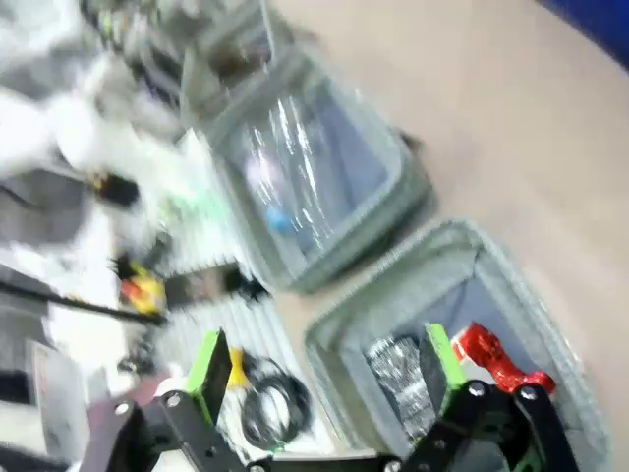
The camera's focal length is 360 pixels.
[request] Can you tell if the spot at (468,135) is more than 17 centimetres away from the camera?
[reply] Yep.
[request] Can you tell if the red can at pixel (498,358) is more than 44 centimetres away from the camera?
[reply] Nope.
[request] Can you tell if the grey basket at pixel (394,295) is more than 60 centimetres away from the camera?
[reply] Nope.
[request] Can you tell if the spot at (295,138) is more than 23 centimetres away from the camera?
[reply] Yep.
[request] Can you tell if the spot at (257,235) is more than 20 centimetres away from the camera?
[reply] Yep.
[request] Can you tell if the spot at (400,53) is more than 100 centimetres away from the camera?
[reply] Nope.
